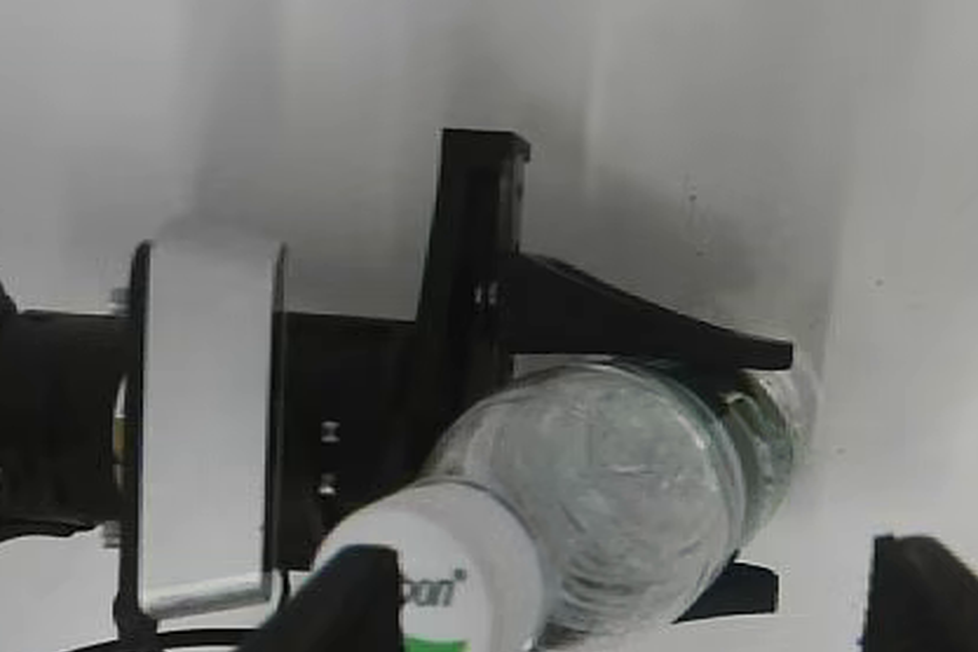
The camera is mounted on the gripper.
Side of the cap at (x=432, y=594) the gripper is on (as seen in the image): right
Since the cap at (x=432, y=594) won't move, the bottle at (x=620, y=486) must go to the left in the image to meet it.
